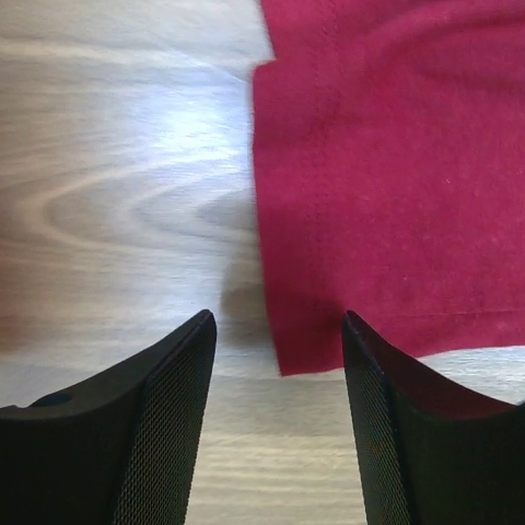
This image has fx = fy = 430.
(1) depth of the cloth at <447, 150>
No need to be exact. Reply in plain English.
Solution: The depth at the cloth at <447, 150> is 13 cm.
(2) Which way must you shift to be aligned with the cloth at <447, 150>: left or right? Reply in plain English.
Solution: Relative to the gripper, the cloth at <447, 150> is on the right.
